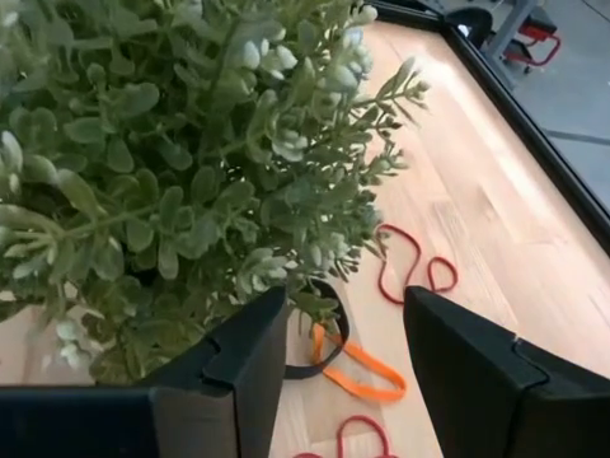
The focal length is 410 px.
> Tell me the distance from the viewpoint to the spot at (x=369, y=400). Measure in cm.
24.5cm
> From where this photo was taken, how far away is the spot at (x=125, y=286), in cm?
10.1cm
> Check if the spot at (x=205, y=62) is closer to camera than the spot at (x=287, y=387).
yes
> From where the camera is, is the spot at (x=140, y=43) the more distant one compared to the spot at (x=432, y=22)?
no
